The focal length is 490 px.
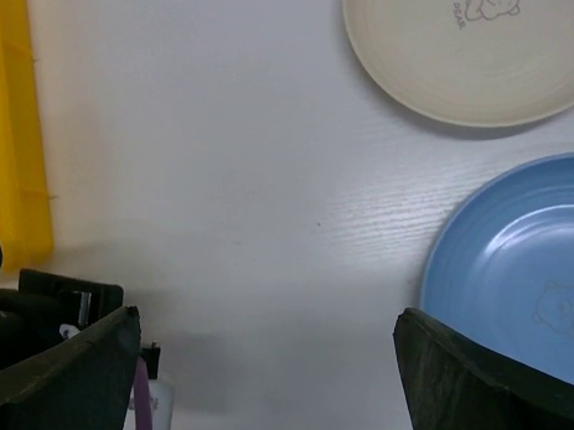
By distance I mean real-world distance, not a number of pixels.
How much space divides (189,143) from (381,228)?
0.164 m

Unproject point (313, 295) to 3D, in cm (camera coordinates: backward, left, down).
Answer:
(-35.6, -1.9, 5.9)

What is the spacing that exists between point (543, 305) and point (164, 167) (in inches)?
11.55

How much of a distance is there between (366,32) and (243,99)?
102 mm

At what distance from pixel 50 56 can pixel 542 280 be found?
42.8 centimetres

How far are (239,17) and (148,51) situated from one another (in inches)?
3.17

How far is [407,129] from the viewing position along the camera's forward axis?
35.4cm

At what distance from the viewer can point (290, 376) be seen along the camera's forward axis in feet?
1.160

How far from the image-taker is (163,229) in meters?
0.386

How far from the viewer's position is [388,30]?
0.357 m

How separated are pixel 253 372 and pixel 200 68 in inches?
9.46

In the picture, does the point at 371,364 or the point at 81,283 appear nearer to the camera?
the point at 81,283

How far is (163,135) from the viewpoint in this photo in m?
0.393

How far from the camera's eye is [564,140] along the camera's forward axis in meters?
0.332

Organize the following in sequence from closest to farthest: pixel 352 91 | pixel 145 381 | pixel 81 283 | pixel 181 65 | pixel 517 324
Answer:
pixel 145 381 < pixel 81 283 < pixel 517 324 < pixel 352 91 < pixel 181 65

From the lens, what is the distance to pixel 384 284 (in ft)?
1.137

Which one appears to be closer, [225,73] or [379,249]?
[379,249]

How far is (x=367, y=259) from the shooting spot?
35.1 cm

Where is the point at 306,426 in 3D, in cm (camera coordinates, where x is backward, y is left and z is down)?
(-34.7, -1.4, 15.5)

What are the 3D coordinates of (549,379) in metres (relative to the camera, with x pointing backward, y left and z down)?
(-0.090, -0.049, 0.031)

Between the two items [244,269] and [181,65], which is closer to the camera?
[244,269]

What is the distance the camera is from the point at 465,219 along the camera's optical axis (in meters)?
0.327

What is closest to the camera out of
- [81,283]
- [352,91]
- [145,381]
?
[145,381]
